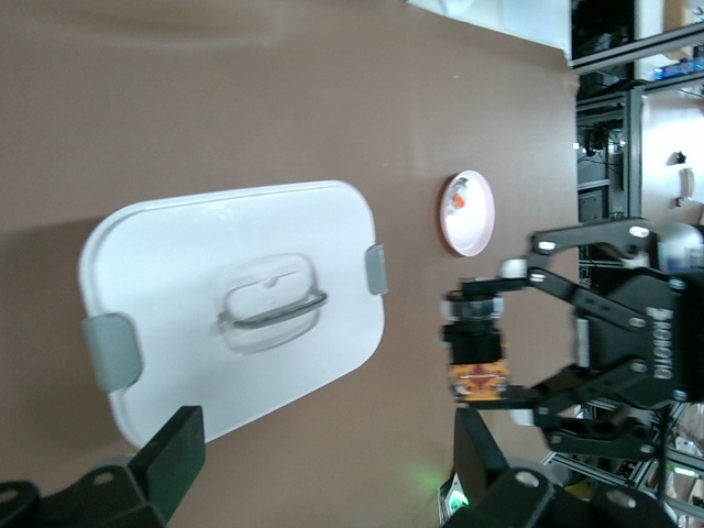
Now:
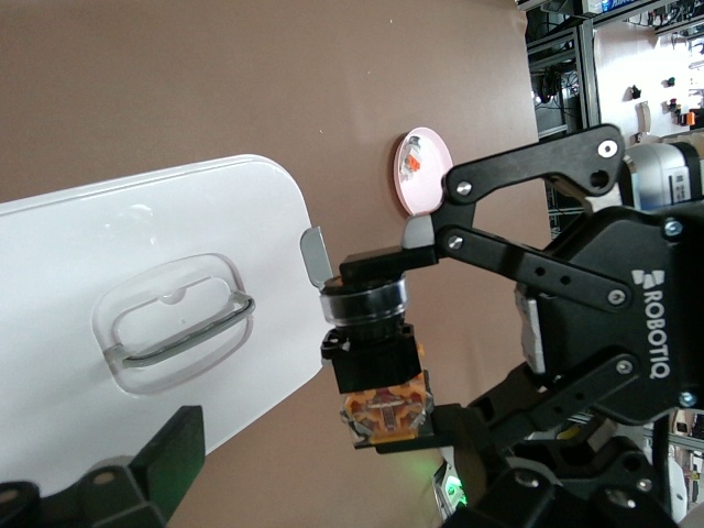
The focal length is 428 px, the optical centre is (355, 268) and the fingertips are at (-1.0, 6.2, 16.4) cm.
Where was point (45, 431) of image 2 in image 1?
[173, 368]
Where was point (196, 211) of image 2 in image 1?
[293, 220]
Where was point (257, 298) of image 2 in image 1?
[329, 294]
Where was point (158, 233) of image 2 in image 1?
[265, 233]
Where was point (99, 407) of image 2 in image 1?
[209, 356]
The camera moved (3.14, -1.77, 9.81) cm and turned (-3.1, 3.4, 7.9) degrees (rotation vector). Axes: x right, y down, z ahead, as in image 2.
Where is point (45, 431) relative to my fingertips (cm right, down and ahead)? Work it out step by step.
Same point in image 1: (173, 368)
Lens distortion: small
Without the rotation = (173, 368) rotated by (3.1, -3.4, -7.9) degrees = (159, 372)
Parallax in x = 159 - 45 = 114 px
Pixels from centre = 159 - 355 = -196 px
Depth = (focal length * move right - pixels from centre * move ahead) / parallax = (428 * 3.14 - (-196) * 9.81) / 114 = (1343.92 - (-1922.76)) / 114 = 3266.68 / 114 = 28.7 cm
Right of the camera ≈ -21.1 cm
Down from the camera ≈ 11.0 cm
Offset = (right, down, depth) - fingertips = (-21.1, 11.0, 28.7) - (-1.0, 6.2, 16.4) = (-20.1, 4.8, 12.3) cm
Would closing now pinch that exact spot? no
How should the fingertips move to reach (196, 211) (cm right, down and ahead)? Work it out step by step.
Same point in image 1: (293, 220)
Lens distortion: small
Without the rotation = (293, 220) rotated by (3.1, -3.4, -7.9) degrees = (259, 207)
Parallax in x = 259 - 196 = 63 px
Pixels from centre = 259 - 355 = -96 px
Depth = (focal length * move right - pixels from centre * move ahead) / parallax = (428 * 3.14 - (-96) * 9.81) / 63 = (1343.92 - (-941.76)) / 63 = 2285.68 / 63 = 36.3 cm
Right of the camera = (x - centre x) * depth / focal length = (196 - 355) * 36.3 / 428 = -13.5 cm
Down from the camera = (y - centre y) * depth / focal length = (211 - 268) * 36.3 / 428 = -4.8 cm
Offset = (right, down, depth) - fingertips = (-13.5, -4.8, 36.3) - (-1.0, 6.2, 16.4) = (-12.5, -11.0, 19.9) cm
Would closing now pinch that exact spot? no
